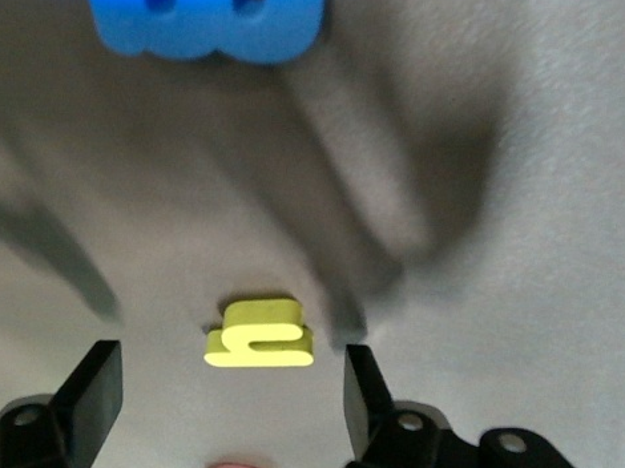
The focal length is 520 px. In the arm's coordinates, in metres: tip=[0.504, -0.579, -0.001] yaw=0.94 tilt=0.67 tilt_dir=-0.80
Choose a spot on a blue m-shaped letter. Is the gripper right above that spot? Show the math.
Blue m-shaped letter: at (176, 3)
Where the gripper would land: (235, 362)
Error right in the picture ≈ -0.002 m
Error up in the picture ≈ 0.125 m
Picture right, in the arm's axes = (cos(yaw), sin(yaw)) = (cos(0.94), sin(0.94)) = (0.590, 0.808)
Picture up, in the arm's axes = (-sin(yaw), cos(yaw)) = (-0.808, 0.590)
Move = error right × picture right + error up × picture up = -0.002 × (0.590, 0.808) + 0.125 × (-0.808, 0.590) = (-0.102, 0.072) m
New position = tip + move = (0.504, -0.579) + (-0.102, 0.072) = (0.402, -0.507) m
Length of the move = √((-0.102)² + 0.072²) = 0.125 m
Lined up (within 0.02 m)? 0.125 ≥ 0.02, so no
